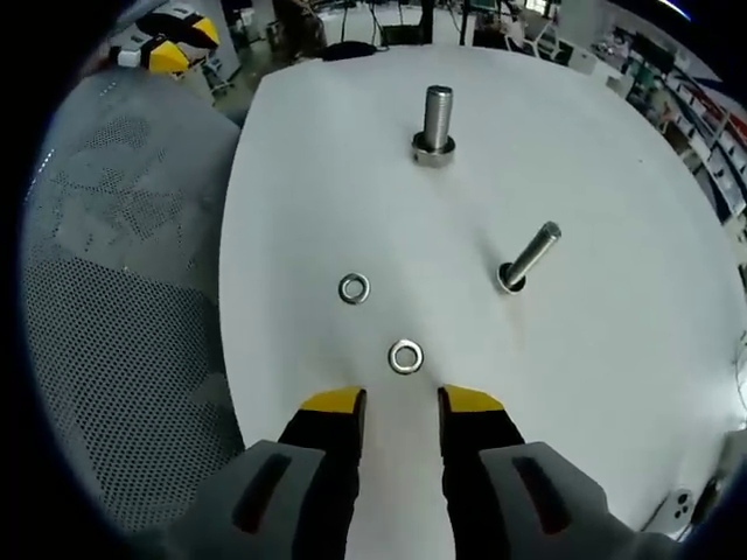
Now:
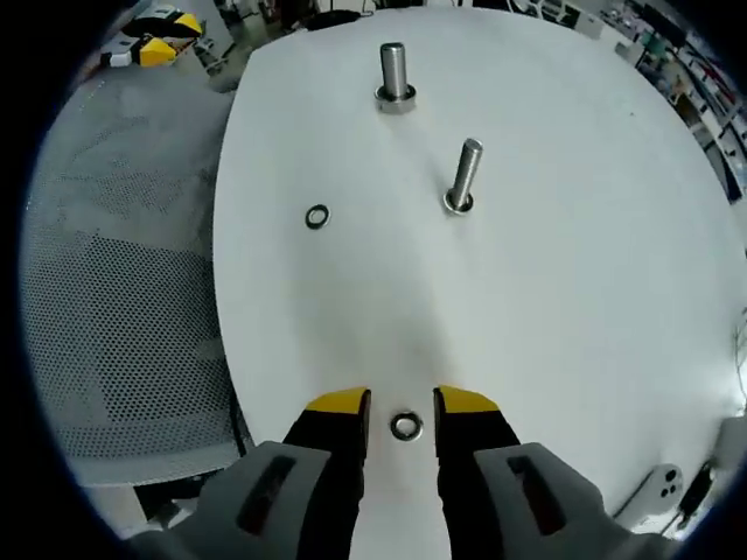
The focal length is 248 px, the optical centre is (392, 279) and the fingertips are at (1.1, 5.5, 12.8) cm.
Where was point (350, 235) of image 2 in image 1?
[393, 304]
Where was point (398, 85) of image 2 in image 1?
[439, 136]
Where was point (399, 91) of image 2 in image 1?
[439, 142]
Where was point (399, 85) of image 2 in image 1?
[440, 136]
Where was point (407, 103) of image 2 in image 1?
[447, 156]
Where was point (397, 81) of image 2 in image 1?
[439, 130]
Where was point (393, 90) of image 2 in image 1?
[433, 140]
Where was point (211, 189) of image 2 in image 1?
[217, 222]
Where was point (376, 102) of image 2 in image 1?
[411, 151]
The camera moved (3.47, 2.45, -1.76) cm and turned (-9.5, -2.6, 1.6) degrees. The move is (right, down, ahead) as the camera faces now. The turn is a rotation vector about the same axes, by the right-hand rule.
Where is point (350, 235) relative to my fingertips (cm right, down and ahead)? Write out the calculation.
Same point in image 1: (393, 304)
Lens distortion: small
Corrected for the turn = (393, 304) rotated by (9.5, 2.6, -1.6) degrees = (404, 263)
Parallax in x = 404 − 350 = 54 px
Pixels from centre = 404 − 392 = 12 px
Depth = (focal length × move right − pixels from centre × move ahead) ÷ parallax = (248 × 3.47 − 12 × (-1.76)) ÷ 54 = (860.56 − (-21.12)) ÷ 54 = 881.68 ÷ 54 = 16.3 cm
Right of the camera = (x − centre x) × depth ÷ focal length = (350 − 392) × 16.3 ÷ 248 = -2.8 cm
Down from the camera = (y − centre y) × depth ÷ focal length = (235 − 279) × 16.3 ÷ 248 = -2.9 cm
From the fingertips = (right, down, depth) − fingertips = (-2.8, -2.9, 16.3) − (1.1, 5.5, 12.8) = (-3.9, -8.4, 3.5) cm
Is that point where the fingertips would close? no
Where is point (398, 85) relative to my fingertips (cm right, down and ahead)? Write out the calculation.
Same point in image 1: (439, 136)
Lens distortion: too large to triangulate
Depth by eye ≈ 15.8 cm
Right of the camera ≈ 0.5 cm
Down from the camera ≈ -16.0 cm
From the fingertips = (right, down, depth) − fingertips = (0.5, -16.0, 15.8) − (1.1, 5.5, 12.8) = (-0.6, -21.5, 3.0) cm
Is that point where the fingertips would close? no
